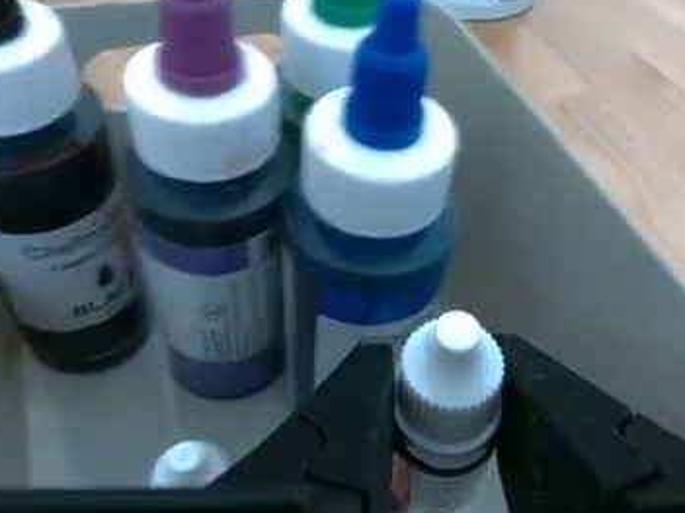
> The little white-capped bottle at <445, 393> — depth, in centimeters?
8.8 cm
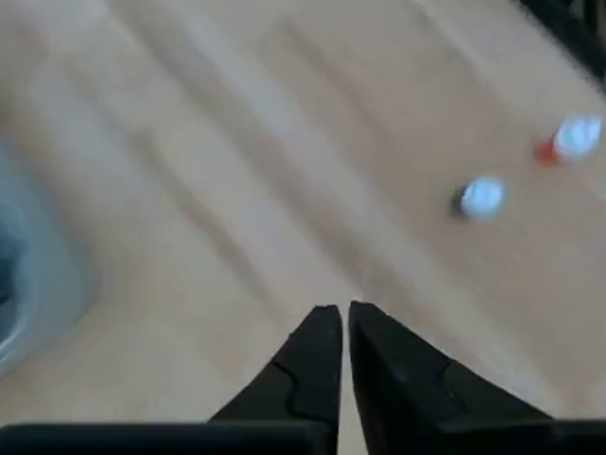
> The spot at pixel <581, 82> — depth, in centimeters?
28.4 cm
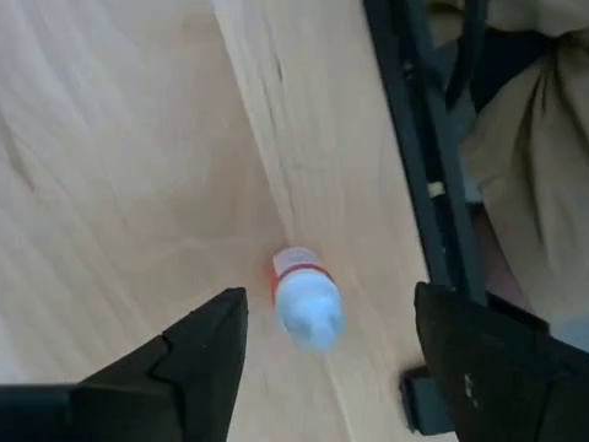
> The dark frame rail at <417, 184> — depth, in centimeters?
13.5 cm
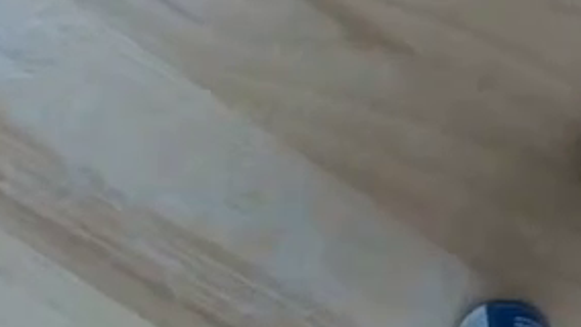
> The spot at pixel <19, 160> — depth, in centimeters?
13.6 cm
